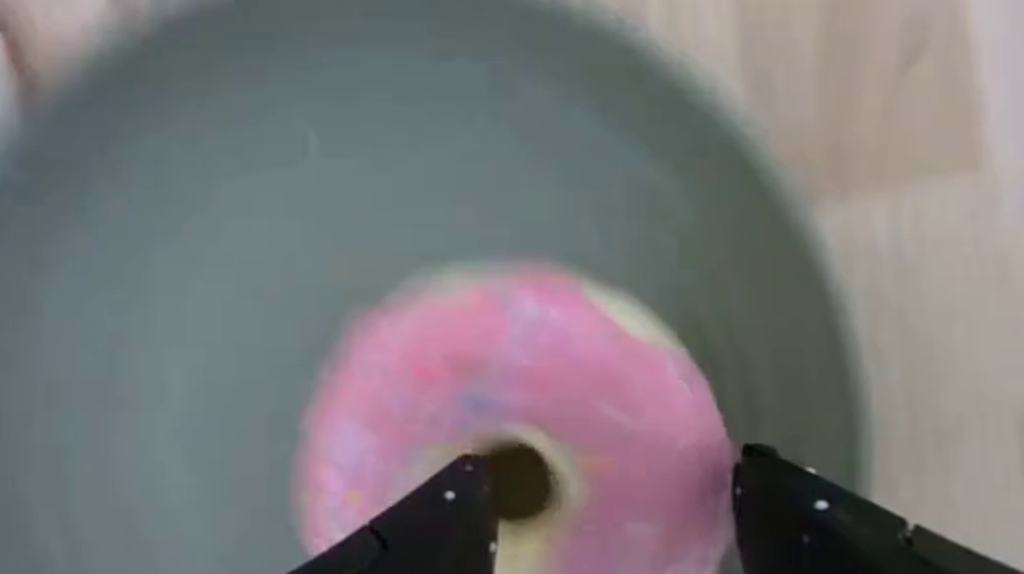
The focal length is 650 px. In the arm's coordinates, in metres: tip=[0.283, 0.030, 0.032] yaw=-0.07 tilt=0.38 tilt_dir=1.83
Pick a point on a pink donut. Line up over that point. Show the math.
Pink donut: pixel (510, 476)
Where the gripper would land: (617, 462)
Offset right in the picture ≈ -0.020 m
Offset up in the picture ≈ -0.003 m
Picture right, in the arm's axes = (cos(yaw), sin(yaw)) = (cos(-0.07), sin(-0.07)) = (0.998, -0.070)
Picture up, in the arm's axes = (-sin(yaw), cos(yaw)) = (0.070, 0.998)
Move = offset right · picture right + offset up · picture up = -0.020 · (0.998, -0.070) + (-0.003) · (0.070, 0.998) = (-0.020, -0.002) m
Goal = tip + move = (0.283, 0.030) + (-0.020, -0.002) = (0.263, 0.028) m
Length of the move = √((-0.020)² + (-0.002)²) = 0.02010 m
Lined up before the move (within 0.02 m)? 0.02010 ≥ 0.02, so no
